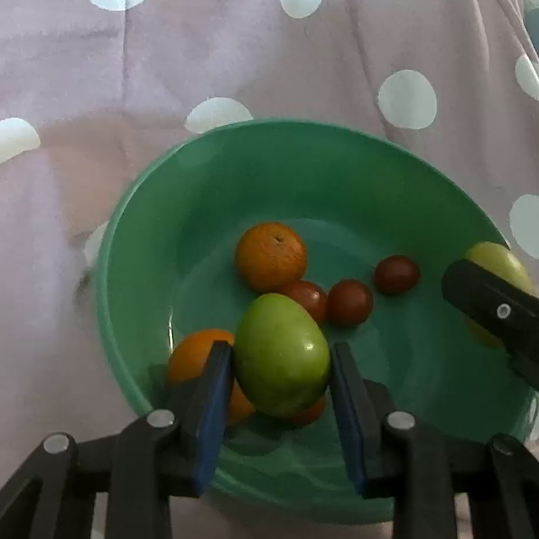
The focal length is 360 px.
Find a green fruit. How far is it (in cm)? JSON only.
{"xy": [282, 351], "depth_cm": 10.6}
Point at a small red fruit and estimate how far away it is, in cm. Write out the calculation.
Position in the image: (349, 299)
Edge pixels: (350, 279), (350, 326)
Size in the image = 326 - 279 = 47 px
Physical size: about 2.7 cm
Depth = focal length * physical size / size in the image = 360 * 2.7 / 47 = 20.7 cm
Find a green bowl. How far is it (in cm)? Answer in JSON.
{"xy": [362, 202], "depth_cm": 23.2}
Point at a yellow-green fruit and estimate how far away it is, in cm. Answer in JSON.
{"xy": [494, 257], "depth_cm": 12.7}
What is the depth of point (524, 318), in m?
0.087
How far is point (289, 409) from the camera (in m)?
0.109
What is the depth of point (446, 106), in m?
0.322
